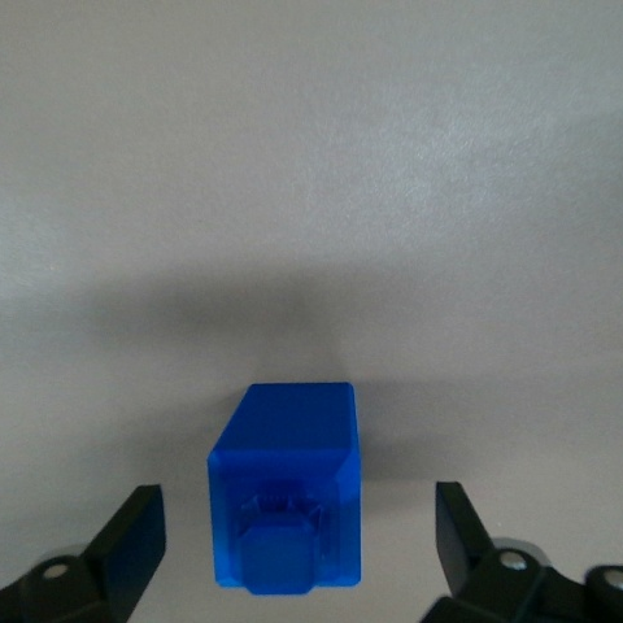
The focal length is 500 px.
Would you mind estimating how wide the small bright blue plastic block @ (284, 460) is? 44 millimetres.
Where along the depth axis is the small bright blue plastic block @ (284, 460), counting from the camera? 146 millimetres.
